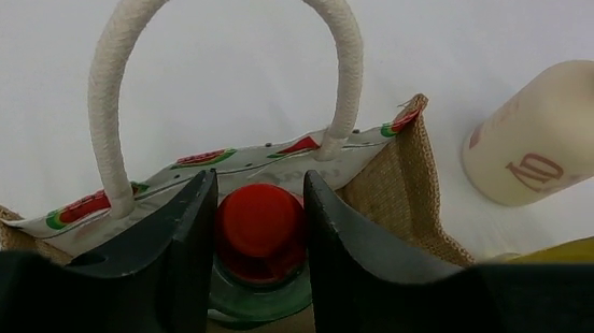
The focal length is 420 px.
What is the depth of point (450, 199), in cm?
35.7
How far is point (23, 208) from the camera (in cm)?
33.6
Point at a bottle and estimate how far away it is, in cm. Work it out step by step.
Pixel: (533, 150)
Endpoints: (518, 93), (561, 189)
Size in the image = √((561 - 518)² + (189 - 93)²) = 105 px
Actual size ≈ 7.7 cm
Depth = focal length · actual size / size in the image = 420 · 7.7 / 105 = 30.8 cm
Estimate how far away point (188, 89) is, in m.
0.39
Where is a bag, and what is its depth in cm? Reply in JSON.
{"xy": [380, 169], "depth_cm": 25.1}
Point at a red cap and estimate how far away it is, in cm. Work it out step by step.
Pixel: (260, 218)
Endpoints: (259, 184), (262, 282)
Size in the image = √((262 - 259)² + (282 - 184)²) = 98 px
Actual size ≈ 3.1 cm
Depth = focal length · actual size / size in the image = 420 · 3.1 / 98 = 13.3 cm
